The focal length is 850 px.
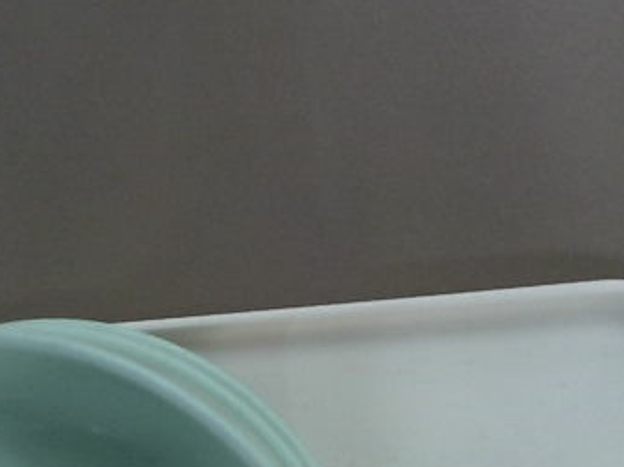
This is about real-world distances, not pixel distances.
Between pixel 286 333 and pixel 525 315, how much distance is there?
6.5cm

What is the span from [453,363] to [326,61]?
0.09m

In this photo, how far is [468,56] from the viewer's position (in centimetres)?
23.7

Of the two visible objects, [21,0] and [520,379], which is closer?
[520,379]

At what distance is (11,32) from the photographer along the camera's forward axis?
0.25 meters

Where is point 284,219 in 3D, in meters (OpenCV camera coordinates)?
(-0.008, -0.004, 0.240)

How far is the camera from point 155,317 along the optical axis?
9.57 inches

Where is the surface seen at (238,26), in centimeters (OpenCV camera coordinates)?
(-2.1, -6.0, 24.5)

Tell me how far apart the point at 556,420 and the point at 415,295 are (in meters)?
0.05

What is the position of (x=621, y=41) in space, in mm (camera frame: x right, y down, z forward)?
(84, -52, 233)

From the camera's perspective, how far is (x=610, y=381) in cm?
22.7

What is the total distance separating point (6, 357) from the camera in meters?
0.20

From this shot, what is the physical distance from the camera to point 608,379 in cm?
22.7

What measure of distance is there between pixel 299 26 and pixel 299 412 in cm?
10.9

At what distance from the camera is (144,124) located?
0.25 meters

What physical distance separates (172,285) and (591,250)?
116 mm

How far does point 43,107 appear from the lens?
0.819 ft

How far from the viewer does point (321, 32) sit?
0.24 m

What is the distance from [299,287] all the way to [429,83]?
0.222ft
